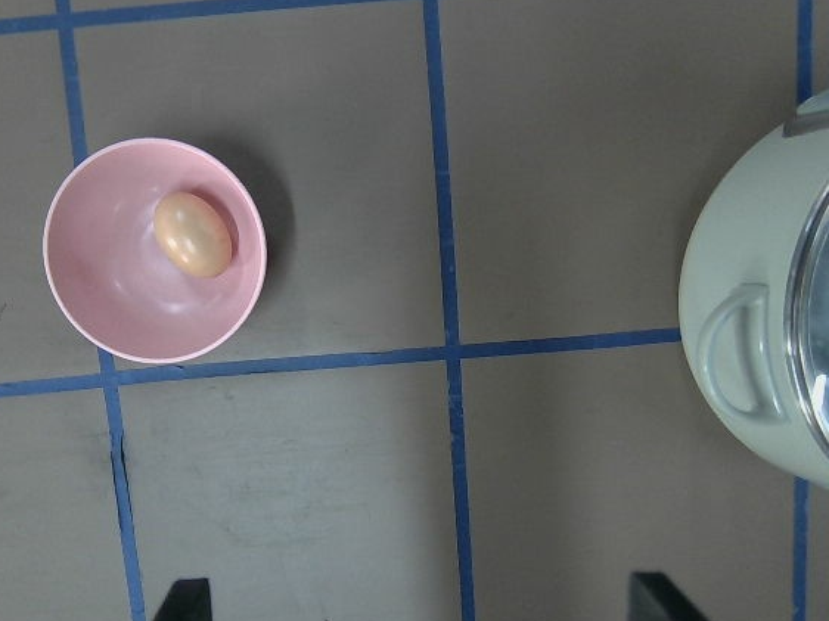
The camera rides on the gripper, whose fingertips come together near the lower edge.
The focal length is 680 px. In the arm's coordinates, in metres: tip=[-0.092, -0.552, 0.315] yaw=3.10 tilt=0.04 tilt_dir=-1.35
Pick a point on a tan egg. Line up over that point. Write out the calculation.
Tan egg: at (191, 233)
Where the gripper would land: (386, 393)
Error right in the picture ≈ -0.122 m
Error up in the picture ≈ 0.110 m
Picture right, in the arm's axes = (cos(yaw), sin(yaw)) = (cos(3.10), sin(3.10)) = (-0.999, 0.042)
Picture up, in the arm's axes = (-sin(yaw), cos(yaw)) = (-0.042, -0.999)
Move = error right * picture right + error up * picture up = -0.122 * (-0.999, 0.042) + 0.110 * (-0.042, -0.999) = (0.117, -0.115) m
New position = tip + move = (-0.092, -0.552) + (0.117, -0.115) = (0.025, -0.667) m
Length of the move = sqrt(0.117^2 + (-0.115)^2) = 0.164 m
Lined up before the move (within 0.02 m)? 0.164 >= 0.02, so no
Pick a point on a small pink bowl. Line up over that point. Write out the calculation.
Small pink bowl: at (118, 289)
Where the gripper would land: (386, 393)
Error right in the picture ≈ -0.177 m
Error up in the picture ≈ 0.076 m
Picture right, in the arm's axes = (cos(yaw), sin(yaw)) = (cos(3.10), sin(3.10)) = (-0.999, 0.042)
Picture up, in the arm's axes = (-sin(yaw), cos(yaw)) = (-0.042, -0.999)
Move = error right * picture right + error up * picture up = -0.177 * (-0.999, 0.042) + 0.076 * (-0.042, -0.999) = (0.174, -0.083) m
New position = tip + move = (-0.092, -0.552) + (0.174, -0.083) = (0.082, -0.635) m
Length of the move = sqrt(0.174^2 + (-0.083)^2) = 0.193 m
Lined up before the move (within 0.02 m)? 0.193 >= 0.02, so no
